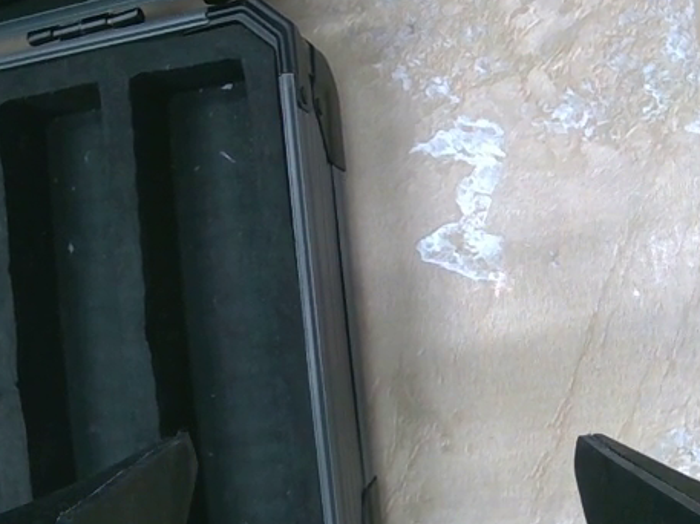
fingertips to the case at <42, 290> (centimeters): 16
